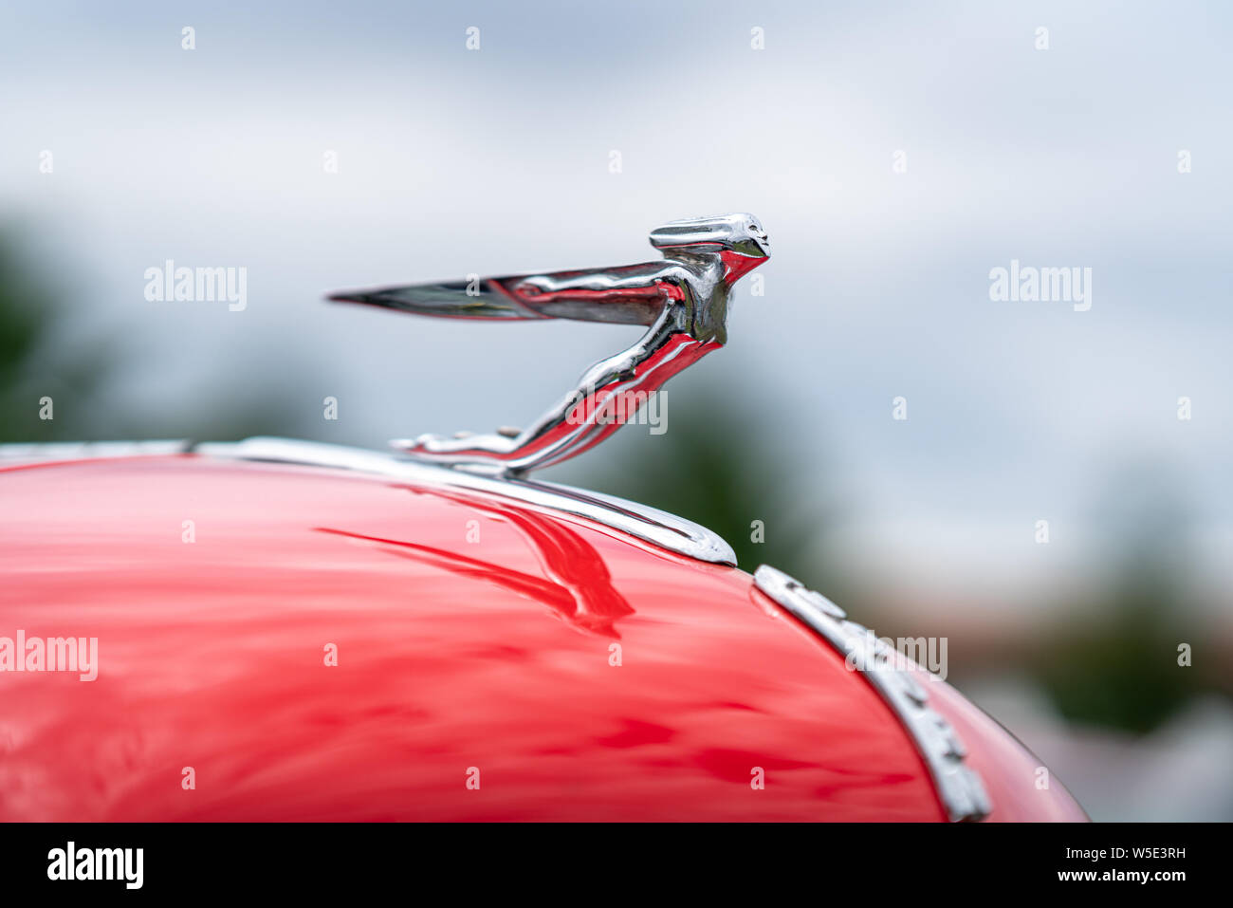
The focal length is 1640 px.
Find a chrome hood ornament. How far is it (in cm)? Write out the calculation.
Position in the image: (596, 299)
Edge pixels: (393, 443), (769, 250)
Apparent size = sqrt((769 - 393)**2 + (443 - 250)**2) = 423 px
True size ~ 16.9 cm
Depth = focal length * true size / apparent size = 1640 * 16.9 / 423 = 65.5 cm
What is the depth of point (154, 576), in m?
0.553
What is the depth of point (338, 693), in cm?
51.3
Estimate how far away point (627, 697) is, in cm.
52.7
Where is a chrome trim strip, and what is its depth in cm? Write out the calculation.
Position in the image: (494, 485)
Edge pixels: (198, 444), (731, 547)
Apparent size = sqrt((731 - 198)**2 + (547 - 444)**2) = 543 px
True size ~ 22.3 cm
Depth = focal length * true size / apparent size = 1640 * 22.3 / 543 = 67.4 cm
